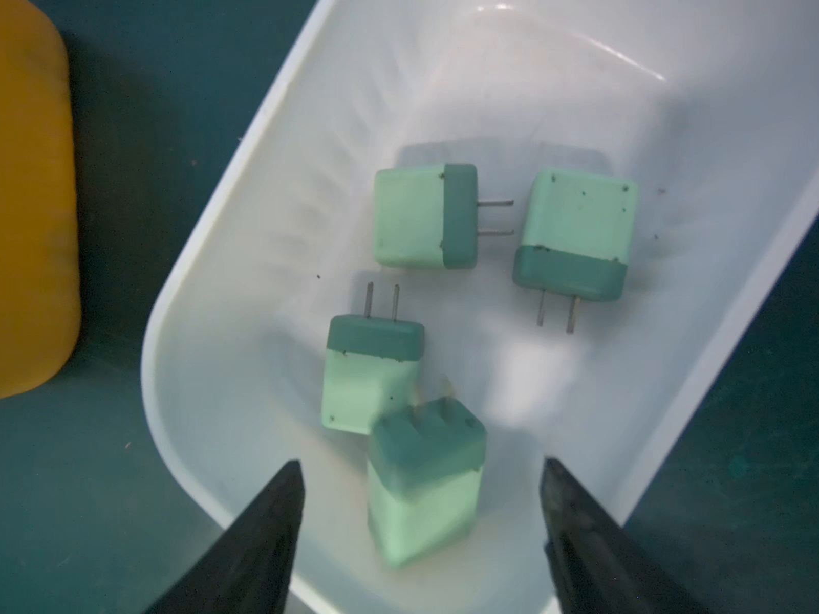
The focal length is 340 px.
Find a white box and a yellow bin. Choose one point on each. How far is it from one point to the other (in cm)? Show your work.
White box: at (720, 101), depth ≈ 13.7 cm
Yellow bin: at (21, 129), depth ≈ 18.1 cm
Gap in the image plane ≈ 33.0 cm
Depth gap = 18.1 − 13.7 = 4.4 cm
Straight-line distance = √(gap in the image plane² + depth gap²) = √(33.0² + 4.4²) = 33.3 cm
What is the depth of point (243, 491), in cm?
12.5
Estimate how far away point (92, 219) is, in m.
0.211
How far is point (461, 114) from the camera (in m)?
0.176
